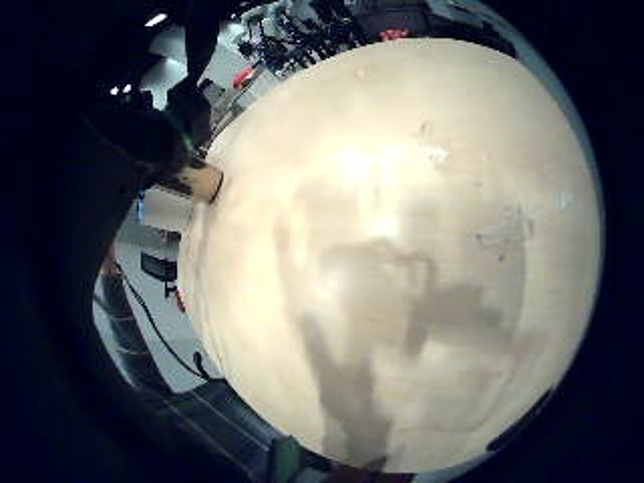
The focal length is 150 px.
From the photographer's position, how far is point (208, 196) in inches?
9.58

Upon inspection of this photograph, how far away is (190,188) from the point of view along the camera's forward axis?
21.6 cm
